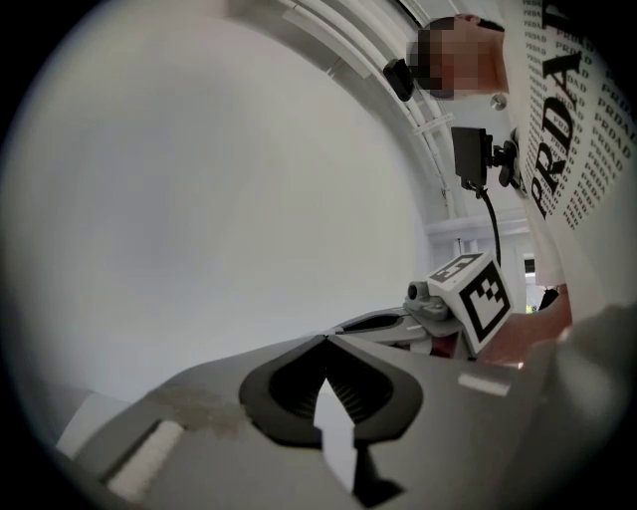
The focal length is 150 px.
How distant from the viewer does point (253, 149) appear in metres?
0.435

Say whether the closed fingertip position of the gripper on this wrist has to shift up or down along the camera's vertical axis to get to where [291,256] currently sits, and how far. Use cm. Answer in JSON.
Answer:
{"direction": "up", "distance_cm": 5.3}

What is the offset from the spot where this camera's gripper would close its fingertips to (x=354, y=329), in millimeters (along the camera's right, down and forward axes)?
(35, 36, 62)

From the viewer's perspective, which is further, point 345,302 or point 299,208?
point 345,302

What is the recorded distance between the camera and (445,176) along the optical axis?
5.121ft

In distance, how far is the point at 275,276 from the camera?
0.467m

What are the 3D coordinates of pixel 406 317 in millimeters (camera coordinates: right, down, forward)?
(99, 70, 152)

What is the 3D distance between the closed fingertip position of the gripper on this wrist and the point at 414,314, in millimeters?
109

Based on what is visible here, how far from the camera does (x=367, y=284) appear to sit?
30.58 inches

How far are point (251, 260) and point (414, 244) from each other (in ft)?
4.764

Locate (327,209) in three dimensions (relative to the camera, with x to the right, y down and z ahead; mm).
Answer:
(34, -202, 630)

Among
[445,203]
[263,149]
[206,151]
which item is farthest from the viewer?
[445,203]

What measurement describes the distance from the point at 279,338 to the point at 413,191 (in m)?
1.908

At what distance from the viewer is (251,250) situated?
42.6 centimetres

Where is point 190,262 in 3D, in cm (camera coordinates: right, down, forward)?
(-33.7, 1.6, 32.0)

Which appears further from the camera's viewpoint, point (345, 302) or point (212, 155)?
point (345, 302)

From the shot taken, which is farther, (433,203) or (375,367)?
(433,203)

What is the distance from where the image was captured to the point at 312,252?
564 mm

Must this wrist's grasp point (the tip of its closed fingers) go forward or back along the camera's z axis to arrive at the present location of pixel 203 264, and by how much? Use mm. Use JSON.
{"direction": "forward", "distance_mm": 231}

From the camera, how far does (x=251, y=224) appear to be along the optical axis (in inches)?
16.93

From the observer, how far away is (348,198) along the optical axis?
0.727 m

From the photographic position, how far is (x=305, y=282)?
53.6 cm

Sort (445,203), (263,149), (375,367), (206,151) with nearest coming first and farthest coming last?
(375,367), (206,151), (263,149), (445,203)

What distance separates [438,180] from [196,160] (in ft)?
8.312

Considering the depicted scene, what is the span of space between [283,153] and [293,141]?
0.312ft

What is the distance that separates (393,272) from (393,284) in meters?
0.083

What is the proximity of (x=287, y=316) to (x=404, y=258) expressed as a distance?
1.045 meters
